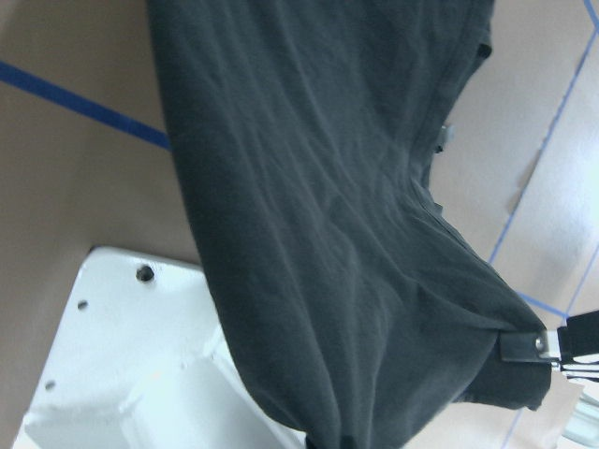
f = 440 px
- Tell me the distance between the camera and the spot at (359, 80). Report lengths in inches. Roughly is fine.
- The camera is 14 inches from the spot at (359, 80).
- Estimate the real-world distance between the spot at (370, 36) and the spot at (21, 265). Report lengths in inches. Roughly is fine.
- approx 12 inches
- Estimate depth: the spot at (401, 141). Report lengths in inches. Roughly is fine.
- That's 15 inches.
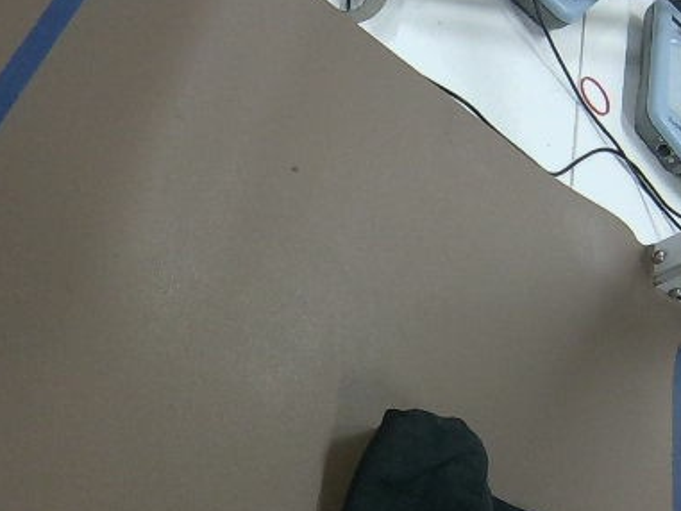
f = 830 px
- Tell me the distance between the camera and the spot at (336, 256). Report lengths in inches. Roughly is fine.
- The camera is 15 inches from the spot at (336, 256).
- Estimate the real-world distance between the spot at (487, 195) and the spot at (449, 392). Report lengths in inches. Roughly is fine.
- approx 5 inches
- Estimate depth: the spot at (322, 224). Report lengths in inches. Roughly is fine.
- That's 15 inches.
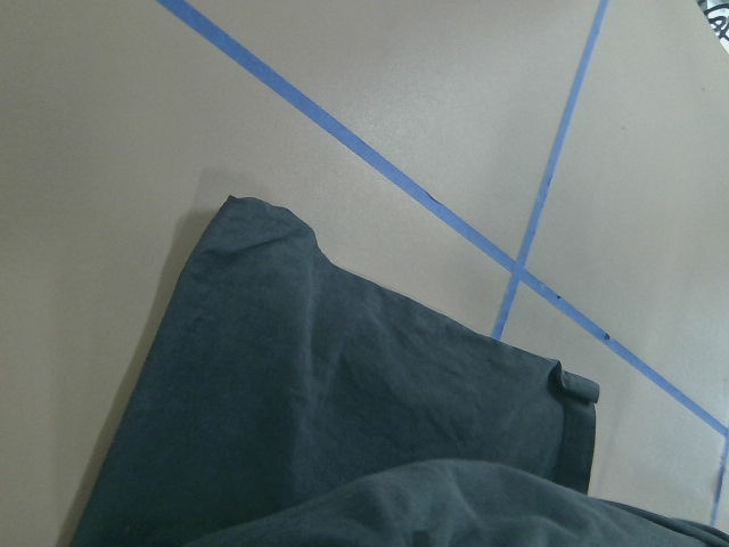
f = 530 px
- Tell me the distance between the camera and the spot at (269, 52). Report lengths in inches. Roughly is fine.
- The camera is 11 inches from the spot at (269, 52).
- Estimate the real-world distance between the spot at (361, 137) and the spot at (340, 417). Report lengths in inches. Roughly is fine.
- approx 7 inches
- Estimate depth: the spot at (447, 30). Report lengths in inches. Roughly is fine.
- That's 14 inches.
